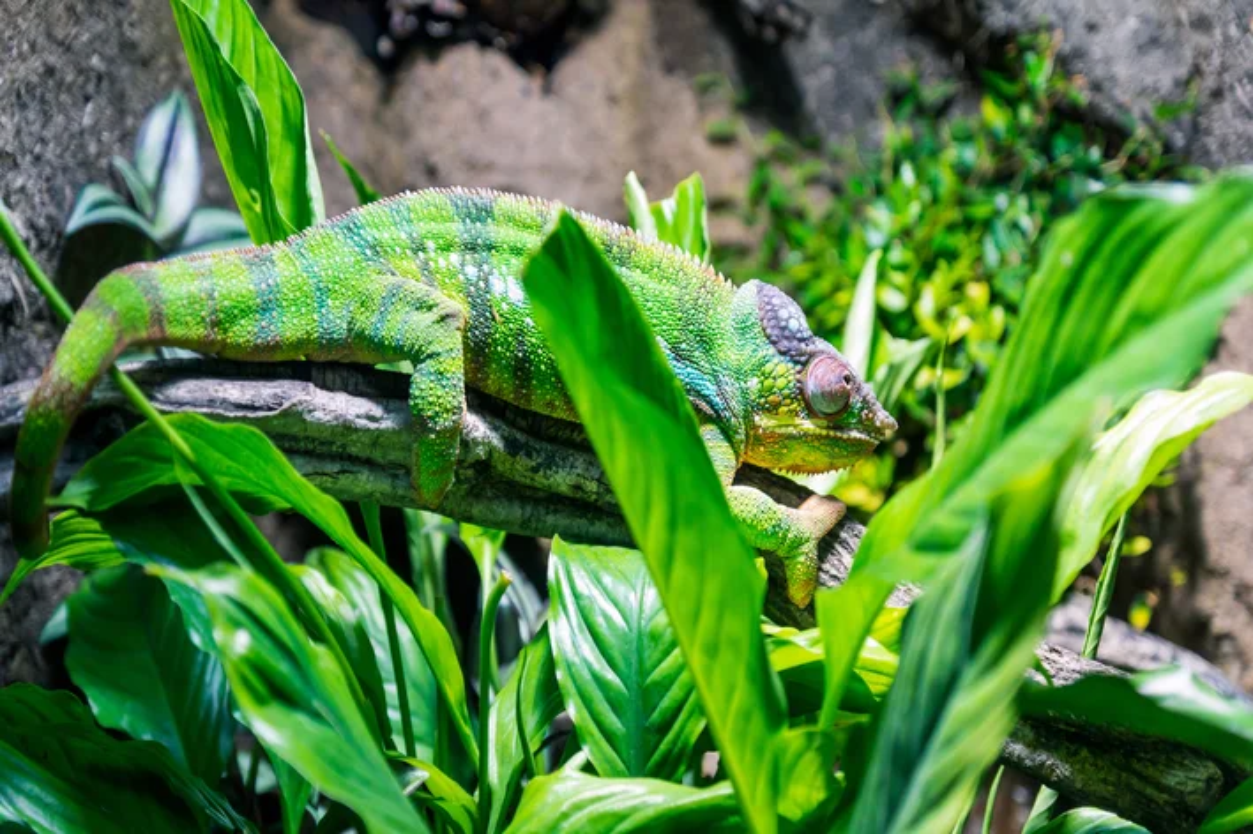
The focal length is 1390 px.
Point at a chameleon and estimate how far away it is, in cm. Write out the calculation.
Location: (478, 345)
Edges: (82, 310), (866, 387)
Size in the image = √((866 − 82)² + (387 − 310)²) = 788 px
True size ≈ 18.2 cm
Distance from the camera = focal length × true size ÷ size in the image = 1390 × 18.2 ÷ 788 = 32.1 cm
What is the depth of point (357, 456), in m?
0.309
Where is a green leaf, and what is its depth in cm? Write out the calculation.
Location: (267, 492)
Edges: (129, 432), (462, 679)
Size in the image = √((462 − 129)² + (679 − 432)²) = 415 px
True size ≈ 7.9 cm
Distance from the camera = focal length × true size ÷ size in the image = 1390 × 7.9 ÷ 415 = 26.5 cm
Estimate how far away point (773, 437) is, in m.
0.344
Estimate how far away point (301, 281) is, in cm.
30.5
